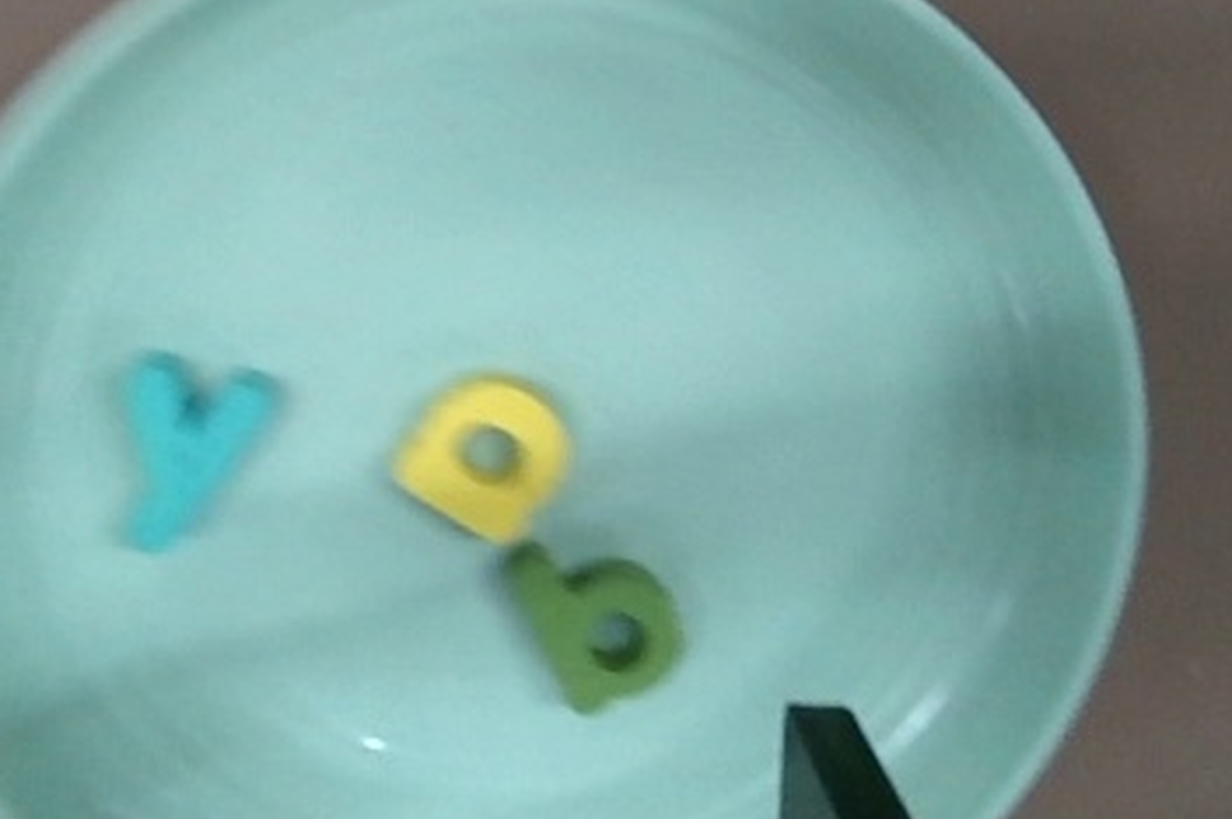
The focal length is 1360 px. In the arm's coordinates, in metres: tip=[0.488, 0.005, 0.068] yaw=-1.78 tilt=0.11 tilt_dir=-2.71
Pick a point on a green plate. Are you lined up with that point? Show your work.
Green plate: at (610, 141)
Where the gripper would land: (389, 506)
Gap right in the picture ≈ 0.037 m
Gap up in the picture ≈ 0.063 m
Picture right, in the arm's axes = (cos(yaw), sin(yaw)) = (cos(-1.78), sin(-1.78)) = (-0.208, -0.978)
Picture up, in the arm's axes = (-sin(yaw), cos(yaw)) = (0.978, -0.208)
Move = gap right × picture right + gap up × picture up = 0.037 × (-0.208, -0.978) + 0.063 × (0.978, -0.208) = (0.054, -0.049) m
New position = tip + move = (0.488, 0.005) + (0.054, -0.049) = (0.542, -0.044) m
Length of the move = √(0.054² + (-0.049)²) = 0.073 m
Lined up (within 0.02 m)? 0.073 ≥ 0.02, so no
